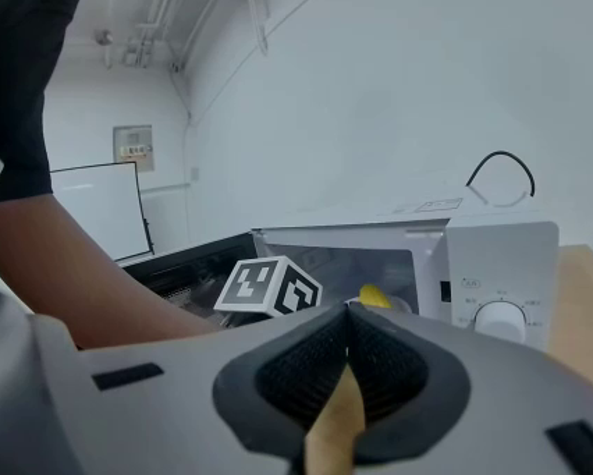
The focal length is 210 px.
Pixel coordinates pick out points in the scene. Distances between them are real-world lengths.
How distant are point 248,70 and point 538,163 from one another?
1.60 metres

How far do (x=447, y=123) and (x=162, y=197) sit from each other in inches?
100.68

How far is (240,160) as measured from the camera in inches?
56.16

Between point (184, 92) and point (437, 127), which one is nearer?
point (437, 127)

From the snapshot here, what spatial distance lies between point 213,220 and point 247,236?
1.85m

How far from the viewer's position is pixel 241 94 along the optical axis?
4.115 ft

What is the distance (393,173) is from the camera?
0.66 meters

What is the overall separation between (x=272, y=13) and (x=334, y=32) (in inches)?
24.85

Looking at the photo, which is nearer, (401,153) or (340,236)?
(340,236)

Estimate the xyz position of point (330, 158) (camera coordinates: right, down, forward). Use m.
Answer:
(0.137, -0.337, 0.845)

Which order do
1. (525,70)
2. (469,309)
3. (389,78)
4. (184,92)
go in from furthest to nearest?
(184,92) > (389,78) > (525,70) > (469,309)

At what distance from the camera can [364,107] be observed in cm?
65.9

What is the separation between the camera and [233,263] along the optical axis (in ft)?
1.22

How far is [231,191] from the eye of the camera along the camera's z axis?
162.6 centimetres

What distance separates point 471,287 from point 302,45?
3.875 feet

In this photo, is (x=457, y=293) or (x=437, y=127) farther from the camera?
(x=437, y=127)

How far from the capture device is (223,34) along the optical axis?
1.31 meters

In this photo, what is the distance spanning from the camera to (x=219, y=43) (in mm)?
1387

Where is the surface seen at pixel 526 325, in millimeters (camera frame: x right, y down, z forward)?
(156, 75, 92)

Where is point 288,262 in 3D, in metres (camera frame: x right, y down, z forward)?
(-0.008, 0.025, 0.217)

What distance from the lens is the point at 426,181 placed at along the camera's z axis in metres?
0.57

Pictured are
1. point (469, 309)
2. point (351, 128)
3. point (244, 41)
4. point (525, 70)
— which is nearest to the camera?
point (469, 309)

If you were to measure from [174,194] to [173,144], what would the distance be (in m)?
0.55
